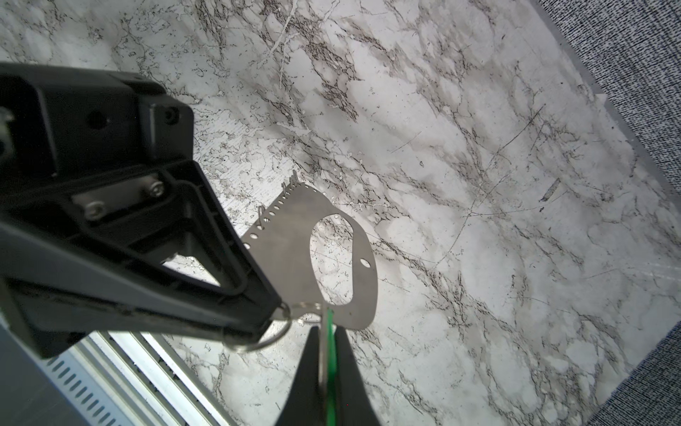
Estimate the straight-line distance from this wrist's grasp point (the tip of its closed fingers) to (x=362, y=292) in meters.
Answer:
0.259

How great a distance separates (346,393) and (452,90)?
1.298ft

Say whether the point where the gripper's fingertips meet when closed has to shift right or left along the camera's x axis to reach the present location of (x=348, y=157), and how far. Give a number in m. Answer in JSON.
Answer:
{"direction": "right", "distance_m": 0.028}

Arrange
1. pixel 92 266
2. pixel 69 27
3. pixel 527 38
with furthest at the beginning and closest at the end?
1. pixel 527 38
2. pixel 69 27
3. pixel 92 266

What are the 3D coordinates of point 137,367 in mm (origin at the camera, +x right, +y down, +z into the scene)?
(-258, 206, 319)

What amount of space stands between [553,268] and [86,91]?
0.523 m

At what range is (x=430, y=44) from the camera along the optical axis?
0.350 m

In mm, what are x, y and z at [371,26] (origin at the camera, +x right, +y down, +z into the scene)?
(60, -239, 344)

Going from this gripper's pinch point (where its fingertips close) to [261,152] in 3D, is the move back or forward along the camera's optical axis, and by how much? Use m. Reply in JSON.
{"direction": "forward", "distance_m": 0.238}

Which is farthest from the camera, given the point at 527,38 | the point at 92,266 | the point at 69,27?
the point at 527,38

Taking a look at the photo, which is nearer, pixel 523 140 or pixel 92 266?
pixel 92 266

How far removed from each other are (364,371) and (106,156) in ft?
1.225

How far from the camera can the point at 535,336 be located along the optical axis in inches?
14.14

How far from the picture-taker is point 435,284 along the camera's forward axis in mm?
349

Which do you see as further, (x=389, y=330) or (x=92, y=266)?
(x=389, y=330)

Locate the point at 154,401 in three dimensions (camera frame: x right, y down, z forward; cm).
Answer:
(-23.5, 24.8, 31.9)

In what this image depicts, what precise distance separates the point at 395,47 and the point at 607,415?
67.3 cm

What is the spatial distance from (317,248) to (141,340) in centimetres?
26.1

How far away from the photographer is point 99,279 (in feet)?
0.225

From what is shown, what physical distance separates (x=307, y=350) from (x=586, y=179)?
19.74 inches

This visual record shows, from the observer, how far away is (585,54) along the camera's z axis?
14.88 inches

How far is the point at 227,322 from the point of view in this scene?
0.077 meters

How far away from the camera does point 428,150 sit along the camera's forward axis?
349 mm

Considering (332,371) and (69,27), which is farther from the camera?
(69,27)

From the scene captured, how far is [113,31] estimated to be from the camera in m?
0.319

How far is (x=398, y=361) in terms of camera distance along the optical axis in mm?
344

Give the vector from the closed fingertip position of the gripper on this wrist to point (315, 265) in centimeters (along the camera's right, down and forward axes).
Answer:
(-2.0, 3.0, 24.1)
